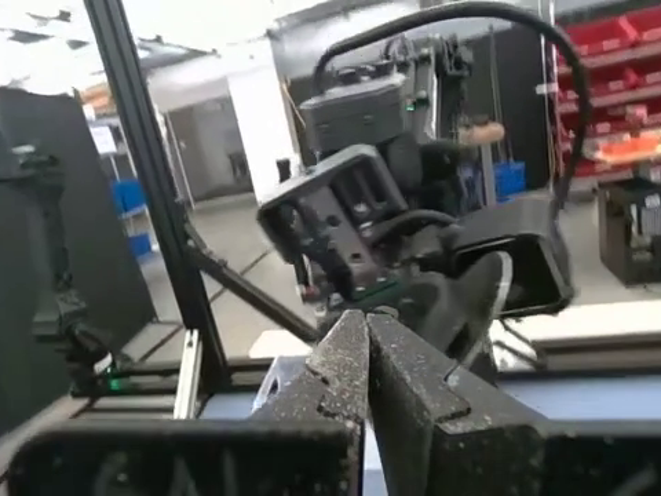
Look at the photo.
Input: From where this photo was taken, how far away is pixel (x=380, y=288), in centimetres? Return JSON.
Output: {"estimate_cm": 19}
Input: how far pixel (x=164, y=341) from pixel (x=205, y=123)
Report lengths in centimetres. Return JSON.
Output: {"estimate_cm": 265}
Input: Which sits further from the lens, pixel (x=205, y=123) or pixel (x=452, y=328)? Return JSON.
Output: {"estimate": "pixel (x=205, y=123)"}
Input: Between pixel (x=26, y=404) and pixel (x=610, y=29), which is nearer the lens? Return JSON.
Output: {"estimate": "pixel (x=26, y=404)"}
